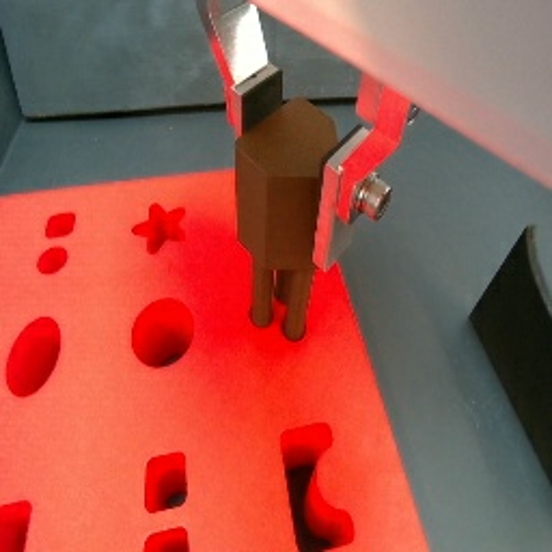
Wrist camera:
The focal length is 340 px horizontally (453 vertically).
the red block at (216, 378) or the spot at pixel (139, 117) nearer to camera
red block at (216, 378)
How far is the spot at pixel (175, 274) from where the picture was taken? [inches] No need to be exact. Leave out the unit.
8
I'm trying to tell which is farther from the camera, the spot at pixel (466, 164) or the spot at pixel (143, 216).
spot at pixel (466, 164)
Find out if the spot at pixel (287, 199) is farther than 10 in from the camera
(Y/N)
N
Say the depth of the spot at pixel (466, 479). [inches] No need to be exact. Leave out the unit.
8
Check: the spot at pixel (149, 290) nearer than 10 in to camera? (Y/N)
Y
